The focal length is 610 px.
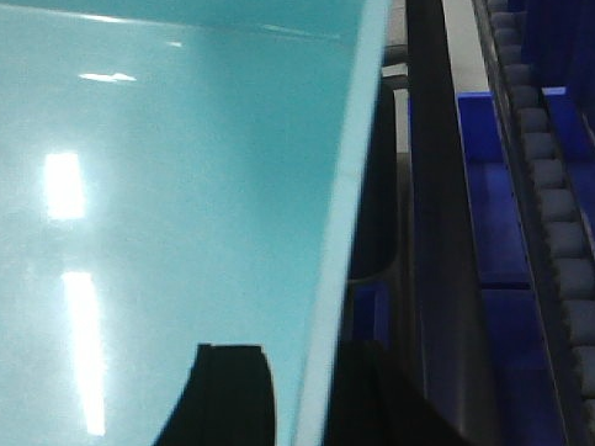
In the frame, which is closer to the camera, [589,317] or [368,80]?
[368,80]

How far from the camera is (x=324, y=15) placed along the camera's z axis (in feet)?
0.697

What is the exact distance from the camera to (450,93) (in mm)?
487

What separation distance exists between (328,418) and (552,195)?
0.448 meters

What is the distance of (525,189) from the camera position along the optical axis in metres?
0.507

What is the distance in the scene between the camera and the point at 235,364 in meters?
0.099

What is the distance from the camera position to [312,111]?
0.215 metres

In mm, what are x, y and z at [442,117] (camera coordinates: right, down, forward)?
(111, -80, 469)

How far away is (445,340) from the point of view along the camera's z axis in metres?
0.347

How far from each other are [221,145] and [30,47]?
75 mm

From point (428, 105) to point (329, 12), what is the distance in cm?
28.7

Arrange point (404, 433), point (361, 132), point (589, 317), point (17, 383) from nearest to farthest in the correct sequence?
point (404, 433), point (361, 132), point (17, 383), point (589, 317)

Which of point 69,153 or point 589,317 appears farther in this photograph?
point 589,317

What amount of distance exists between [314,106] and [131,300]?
0.091 metres

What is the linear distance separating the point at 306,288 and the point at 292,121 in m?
0.060

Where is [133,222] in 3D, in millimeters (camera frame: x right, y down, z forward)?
(-54, 0, 201)

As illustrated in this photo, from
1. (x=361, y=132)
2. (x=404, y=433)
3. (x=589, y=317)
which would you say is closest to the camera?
(x=404, y=433)

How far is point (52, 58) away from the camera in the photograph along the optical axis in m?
0.210

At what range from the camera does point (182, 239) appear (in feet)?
0.659

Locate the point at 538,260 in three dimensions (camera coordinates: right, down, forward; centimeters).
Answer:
(17.7, 2.8, 45.4)

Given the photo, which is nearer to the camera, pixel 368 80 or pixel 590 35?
pixel 368 80

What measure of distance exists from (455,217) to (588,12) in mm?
197

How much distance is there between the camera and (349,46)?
21.5 centimetres
